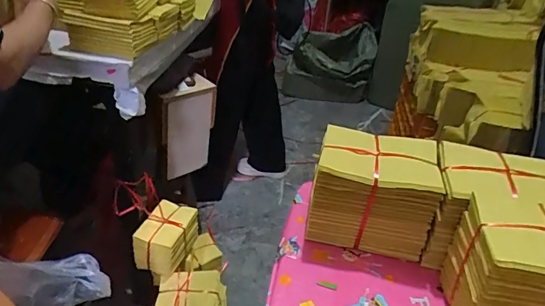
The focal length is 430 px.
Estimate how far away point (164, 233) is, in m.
1.173
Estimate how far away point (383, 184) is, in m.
0.558
